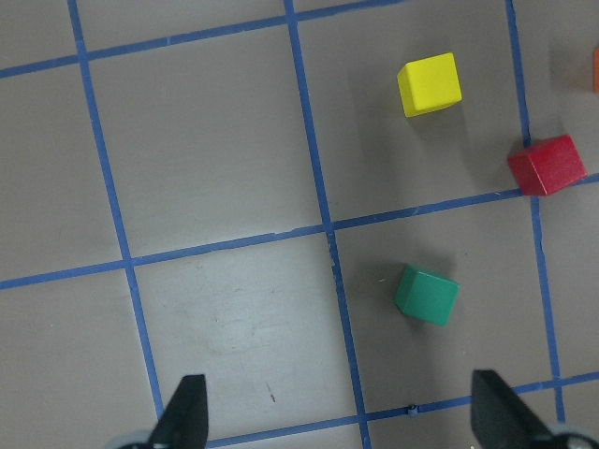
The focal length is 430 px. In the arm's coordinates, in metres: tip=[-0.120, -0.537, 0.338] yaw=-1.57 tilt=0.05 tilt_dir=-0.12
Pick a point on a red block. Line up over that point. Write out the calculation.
Red block: at (547, 166)
Where the gripper would land: (313, 257)
Gap right in the image: about 0.245 m
Gap up in the image: about 0.097 m
Image right, in the arm's axes = (cos(yaw), sin(yaw)) = (cos(-1.57), sin(-1.57)) = (0.001, -1.000)
Image up, in the arm's axes = (-sin(yaw), cos(yaw)) = (1.000, 0.001)
Move = gap right * image right + gap up * image up = 0.245 * (0.001, -1.000) + 0.097 * (1.000, 0.001) = (0.097, -0.245) m
Target = tip + move = (-0.120, -0.537) + (0.097, -0.245) = (-0.023, -0.782) m
Distance to move = sqrt(0.097^2 + (-0.245)^2) = 0.264 m
Lined up already (within 0.02 m)? 0.264 >= 0.02, so no
